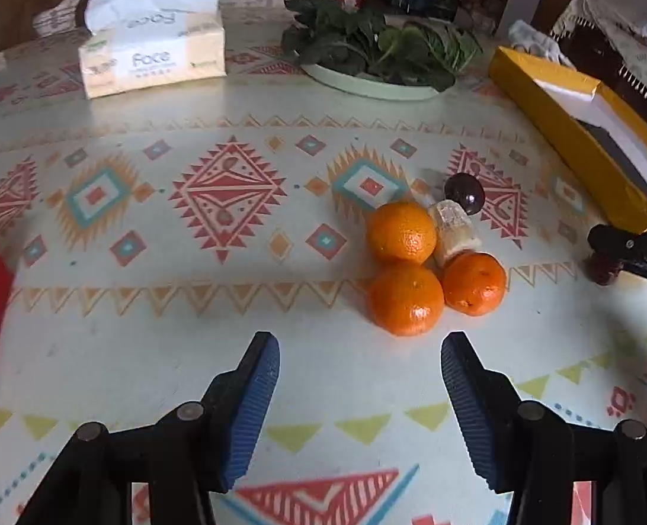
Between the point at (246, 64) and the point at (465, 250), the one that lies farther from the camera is the point at (246, 64).
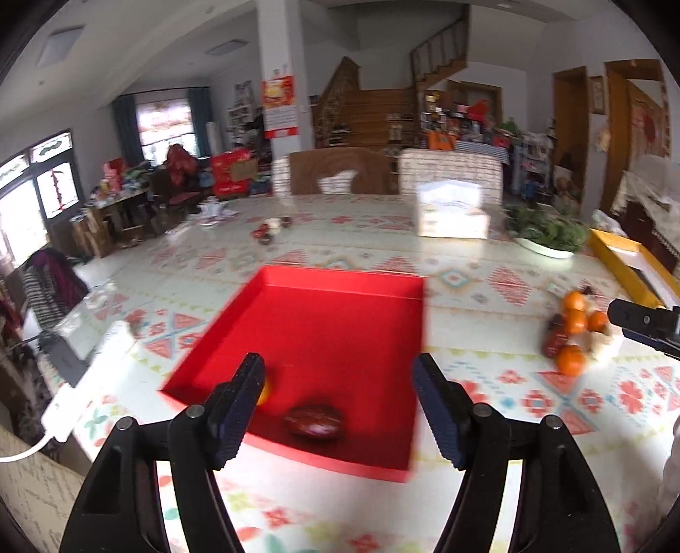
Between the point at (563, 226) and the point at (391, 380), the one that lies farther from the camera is the point at (563, 226).
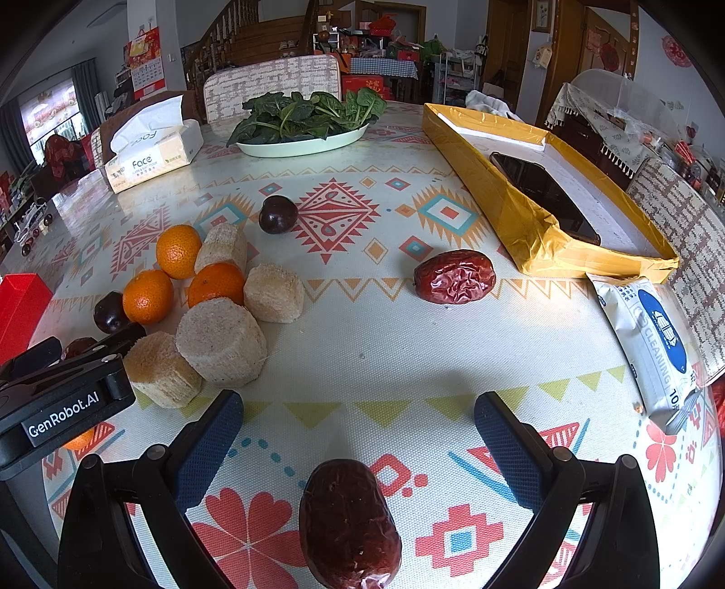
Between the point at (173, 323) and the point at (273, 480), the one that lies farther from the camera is the point at (173, 323).
